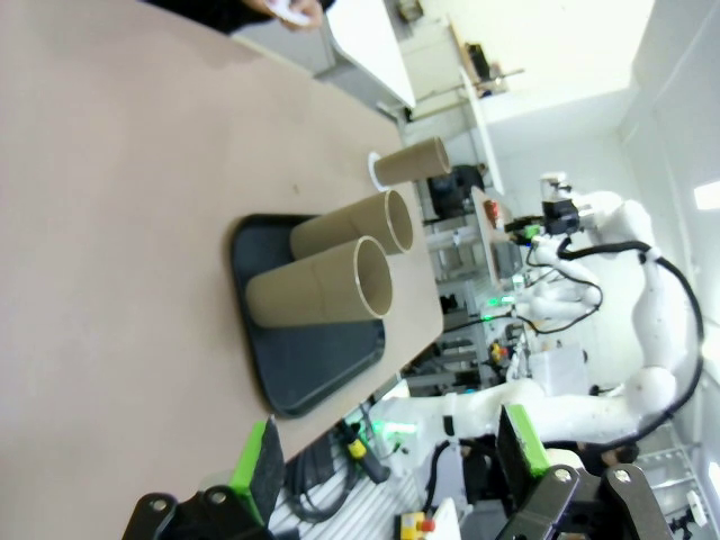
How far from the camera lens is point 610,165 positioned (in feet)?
13.608

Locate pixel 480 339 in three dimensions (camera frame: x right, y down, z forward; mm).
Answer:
(677, 355, 2223)

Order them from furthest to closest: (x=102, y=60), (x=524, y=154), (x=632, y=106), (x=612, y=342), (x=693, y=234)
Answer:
(x=524, y=154) > (x=612, y=342) > (x=632, y=106) > (x=693, y=234) > (x=102, y=60)

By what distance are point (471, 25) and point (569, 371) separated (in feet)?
14.266

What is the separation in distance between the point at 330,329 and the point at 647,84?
156.53 inches

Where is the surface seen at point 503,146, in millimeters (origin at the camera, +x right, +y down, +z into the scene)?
(1598, -1447, 4244)

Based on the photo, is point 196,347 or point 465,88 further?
point 465,88

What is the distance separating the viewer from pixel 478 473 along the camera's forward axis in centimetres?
259.5

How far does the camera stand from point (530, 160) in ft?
15.079

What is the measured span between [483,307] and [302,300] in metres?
2.190

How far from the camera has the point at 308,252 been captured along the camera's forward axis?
21.92 inches

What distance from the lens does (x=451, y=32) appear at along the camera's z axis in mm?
3893

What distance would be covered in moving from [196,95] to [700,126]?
3.438 meters

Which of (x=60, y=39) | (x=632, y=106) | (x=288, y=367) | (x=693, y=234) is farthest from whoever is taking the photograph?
(x=632, y=106)

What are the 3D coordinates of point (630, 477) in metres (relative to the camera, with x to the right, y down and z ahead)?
(0.069, 0.051, 0.079)

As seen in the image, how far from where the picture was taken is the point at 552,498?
0.254 feet

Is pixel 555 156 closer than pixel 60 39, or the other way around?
pixel 60 39

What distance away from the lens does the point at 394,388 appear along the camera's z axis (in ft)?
3.534

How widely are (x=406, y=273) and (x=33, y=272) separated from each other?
78.0cm

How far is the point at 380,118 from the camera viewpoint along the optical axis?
3.328 ft

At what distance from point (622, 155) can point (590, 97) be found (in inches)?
51.23

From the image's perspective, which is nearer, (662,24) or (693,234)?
(662,24)

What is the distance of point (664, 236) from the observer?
3551 millimetres
